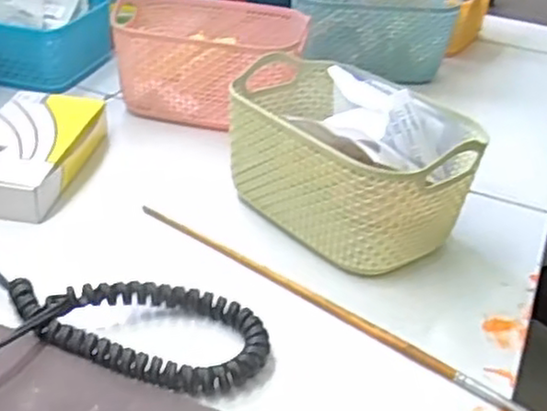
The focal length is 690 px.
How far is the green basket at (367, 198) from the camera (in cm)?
48.5
